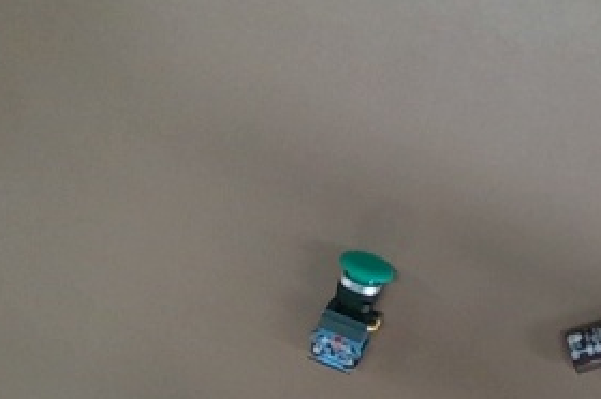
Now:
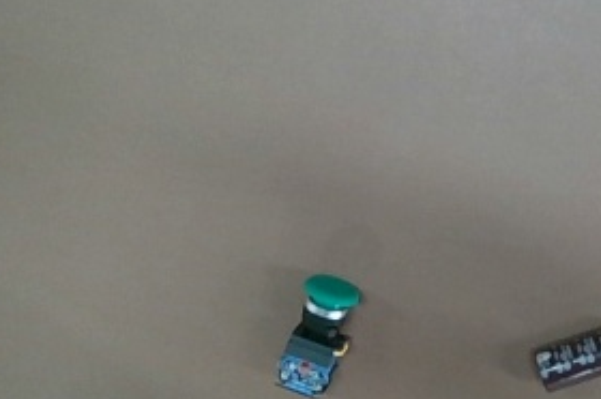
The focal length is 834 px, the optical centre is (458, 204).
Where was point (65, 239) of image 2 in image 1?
[102, 208]
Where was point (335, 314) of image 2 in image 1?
[369, 290]
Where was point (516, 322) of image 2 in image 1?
[548, 304]
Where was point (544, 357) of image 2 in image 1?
[575, 338]
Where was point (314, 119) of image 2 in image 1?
[354, 96]
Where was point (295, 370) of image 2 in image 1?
[327, 343]
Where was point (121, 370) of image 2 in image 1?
[154, 339]
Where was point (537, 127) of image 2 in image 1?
[576, 110]
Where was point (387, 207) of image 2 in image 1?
[424, 185]
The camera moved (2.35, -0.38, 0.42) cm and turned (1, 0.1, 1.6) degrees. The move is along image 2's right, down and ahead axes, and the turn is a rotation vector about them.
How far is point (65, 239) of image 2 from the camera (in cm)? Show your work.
Match in image 1: (102, 208)
Lens distortion: small
Without the rotation = (102, 208) rotated by (-1, -0.1, -1.6) degrees = (101, 233)
Parallax in x = 101 - 65 = 36 px
Pixels from centre = 101 - 458 = -357 px
Depth = (focal length × move right - pixels from centre × move ahead) / parallax = (834 × 2.35 - (-357) × 0.42) / 36 = (1959.9 - (-149.94)) / 36 = 2109.84 / 36 = 58.6 cm
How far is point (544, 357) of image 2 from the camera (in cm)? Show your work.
Match in image 1: (575, 338)
Lens distortion: small
Without the rotation = (575, 338) rotated by (-1, -0.1, -1.6) degrees = (578, 350)
Parallax in x = 578 - 544 = 34 px
Pixels from centre = 578 - 458 = 120 px
Depth = (focal length × move right - pixels from centre × move ahead) / parallax = (834 × 2.35 - 120 × 0.42) / 34 = (1959.9 - 50.4) / 34 = 1909.5 / 34 = 56.2 cm
